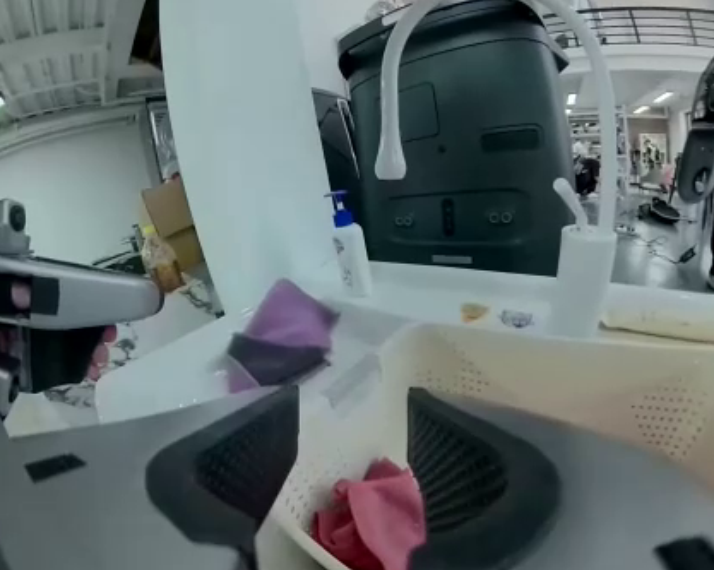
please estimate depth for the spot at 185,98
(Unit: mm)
342 mm
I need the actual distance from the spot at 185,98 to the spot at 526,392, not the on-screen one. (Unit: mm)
673 mm
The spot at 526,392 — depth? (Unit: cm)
24.5 cm
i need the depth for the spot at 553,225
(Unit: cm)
46.1 cm
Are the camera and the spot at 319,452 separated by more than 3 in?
yes
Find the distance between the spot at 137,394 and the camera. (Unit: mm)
247 mm
